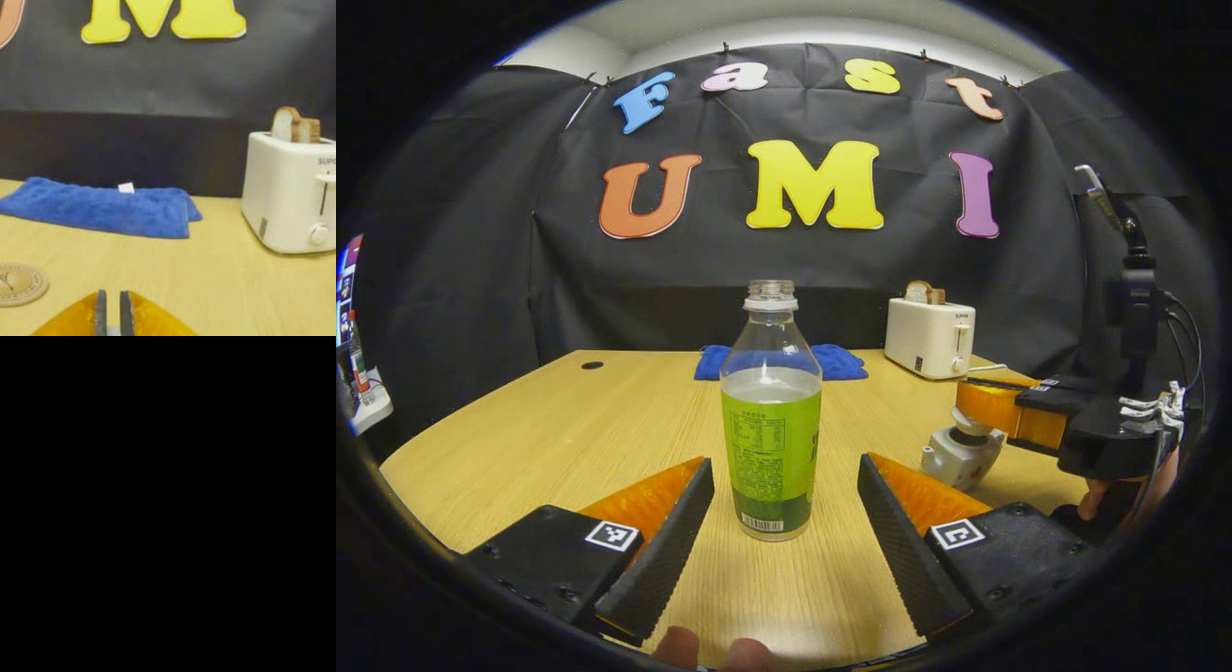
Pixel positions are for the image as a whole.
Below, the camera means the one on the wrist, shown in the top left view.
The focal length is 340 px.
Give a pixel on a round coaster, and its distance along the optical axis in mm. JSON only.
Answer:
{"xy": [7, 283], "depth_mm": 290}

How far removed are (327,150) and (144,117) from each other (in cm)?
36.7

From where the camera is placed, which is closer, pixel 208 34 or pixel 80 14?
pixel 208 34

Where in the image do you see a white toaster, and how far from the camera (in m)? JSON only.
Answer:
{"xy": [300, 190], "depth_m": 0.386}

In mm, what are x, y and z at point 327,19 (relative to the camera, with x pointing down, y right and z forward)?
(-304, 313, 504)

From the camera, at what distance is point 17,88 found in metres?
0.69

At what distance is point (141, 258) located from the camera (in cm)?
39.5

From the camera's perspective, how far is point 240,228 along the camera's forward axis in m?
0.51

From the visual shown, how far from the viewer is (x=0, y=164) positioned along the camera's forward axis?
730mm

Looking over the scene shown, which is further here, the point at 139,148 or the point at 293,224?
the point at 139,148

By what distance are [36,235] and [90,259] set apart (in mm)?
107

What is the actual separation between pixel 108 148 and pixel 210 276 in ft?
1.31

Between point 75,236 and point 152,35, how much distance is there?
1.490ft

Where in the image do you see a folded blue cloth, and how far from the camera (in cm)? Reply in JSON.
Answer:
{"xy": [94, 205], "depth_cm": 53.8}

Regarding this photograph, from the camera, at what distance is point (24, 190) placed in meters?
0.59

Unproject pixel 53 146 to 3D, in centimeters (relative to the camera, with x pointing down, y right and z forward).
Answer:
(-5.2, -24.9, 68.7)

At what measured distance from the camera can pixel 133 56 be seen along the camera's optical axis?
0.62 meters

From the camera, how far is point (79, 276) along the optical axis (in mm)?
335

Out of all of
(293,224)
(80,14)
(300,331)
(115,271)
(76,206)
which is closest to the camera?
(300,331)

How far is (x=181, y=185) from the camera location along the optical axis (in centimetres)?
65.8
